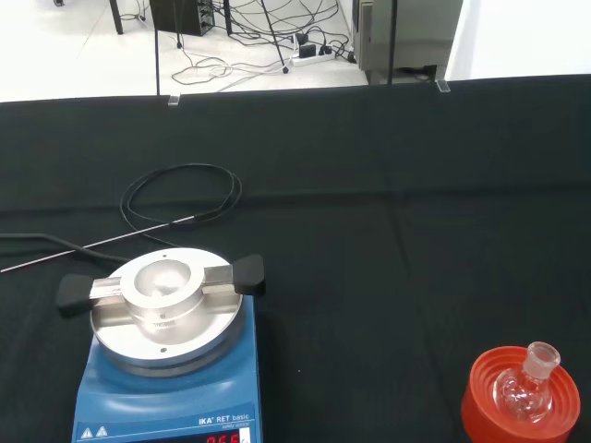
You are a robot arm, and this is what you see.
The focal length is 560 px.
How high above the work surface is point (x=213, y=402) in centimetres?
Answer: 5.6 cm
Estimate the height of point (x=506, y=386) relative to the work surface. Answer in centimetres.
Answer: 4.9 cm
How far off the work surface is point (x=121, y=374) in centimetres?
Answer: 6.1 cm
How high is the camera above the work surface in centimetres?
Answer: 49.5 cm
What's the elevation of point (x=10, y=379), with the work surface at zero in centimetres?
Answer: 0.0 cm
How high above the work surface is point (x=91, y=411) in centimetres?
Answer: 6.0 cm
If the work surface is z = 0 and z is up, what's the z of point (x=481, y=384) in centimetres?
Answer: 4.3 cm
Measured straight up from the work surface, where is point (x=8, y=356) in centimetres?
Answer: 0.0 cm
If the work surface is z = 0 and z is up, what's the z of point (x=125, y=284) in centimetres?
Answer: 12.4 cm
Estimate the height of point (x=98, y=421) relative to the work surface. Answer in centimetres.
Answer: 6.0 cm
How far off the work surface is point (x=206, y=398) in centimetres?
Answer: 5.7 cm
